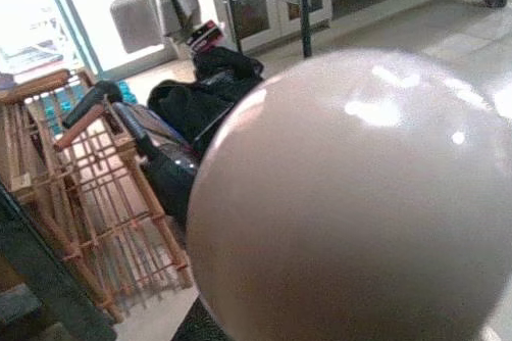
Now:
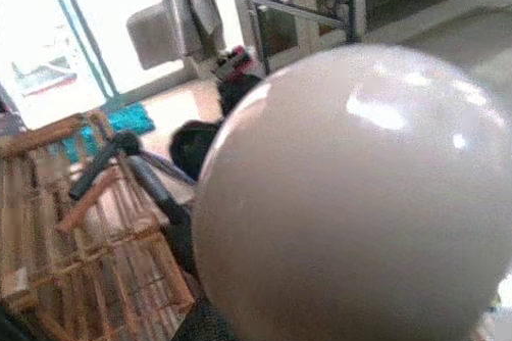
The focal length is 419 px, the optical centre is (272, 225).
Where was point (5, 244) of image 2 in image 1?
[11, 160]
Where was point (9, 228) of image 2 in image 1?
[13, 151]
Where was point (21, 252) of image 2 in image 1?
[24, 165]
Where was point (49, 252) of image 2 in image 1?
[47, 162]
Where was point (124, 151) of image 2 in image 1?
[108, 99]
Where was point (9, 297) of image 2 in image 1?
[18, 191]
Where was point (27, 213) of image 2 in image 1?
[27, 141]
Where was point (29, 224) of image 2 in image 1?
[29, 148]
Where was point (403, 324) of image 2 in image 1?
on the gripper
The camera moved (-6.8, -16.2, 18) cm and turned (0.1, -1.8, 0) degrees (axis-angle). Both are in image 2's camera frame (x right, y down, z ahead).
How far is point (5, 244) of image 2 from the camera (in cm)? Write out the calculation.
In image 1: (11, 160)
Lens distortion: small
Corrected for the turn = (11, 160) rotated by (-0.1, 1.8, 0) degrees = (29, 162)
Shift in y = 162 - 244 = -82 px
Pixels from centre = 162 - 225 = -63 px
Depth = (focal length × move down - pixels from centre × move ahead) / shift = (419 × (-16.2) - (-63) × 18) / (-82) = (-6787.8 - (-1134)) / (-82) = -5653.8 / (-82) = 68.9 cm
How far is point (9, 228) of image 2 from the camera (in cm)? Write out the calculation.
In image 1: (13, 151)
Lens distortion: small
Corrected for the turn = (13, 151) rotated by (-0.1, 1.8, 0) degrees = (31, 153)
Shift in y = 153 - 228 = -75 px
Pixels from centre = 153 - 225 = -72 px
Depth = (focal length × move down - pixels from centre × move ahead) / shift = (419 × (-16.2) - (-72) × 18) / (-75) = (-6787.8 - (-1296)) / (-75) = -5491.8 / (-75) = 73.2 cm
